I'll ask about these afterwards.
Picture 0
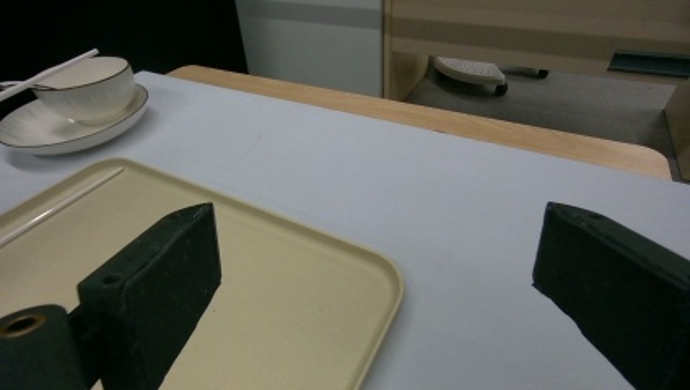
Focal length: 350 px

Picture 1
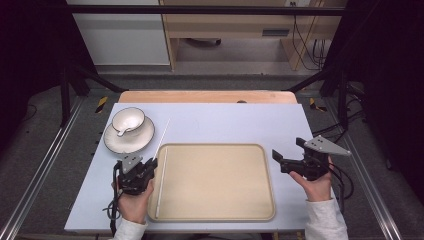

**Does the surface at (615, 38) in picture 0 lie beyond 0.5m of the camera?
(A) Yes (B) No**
(A)

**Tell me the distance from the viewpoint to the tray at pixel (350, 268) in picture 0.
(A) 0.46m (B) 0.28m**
(B)

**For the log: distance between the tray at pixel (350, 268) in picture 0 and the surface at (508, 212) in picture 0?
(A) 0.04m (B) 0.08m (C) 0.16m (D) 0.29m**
(C)

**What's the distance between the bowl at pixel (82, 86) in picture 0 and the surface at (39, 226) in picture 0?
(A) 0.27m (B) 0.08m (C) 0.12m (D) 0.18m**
(D)

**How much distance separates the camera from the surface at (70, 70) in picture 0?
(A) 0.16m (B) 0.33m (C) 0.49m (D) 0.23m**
(C)

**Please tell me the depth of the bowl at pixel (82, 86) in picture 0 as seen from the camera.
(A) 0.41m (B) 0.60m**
(A)

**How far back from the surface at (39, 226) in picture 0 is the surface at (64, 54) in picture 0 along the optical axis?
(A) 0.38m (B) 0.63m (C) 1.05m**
(B)

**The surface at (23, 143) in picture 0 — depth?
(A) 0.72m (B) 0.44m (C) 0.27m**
(B)

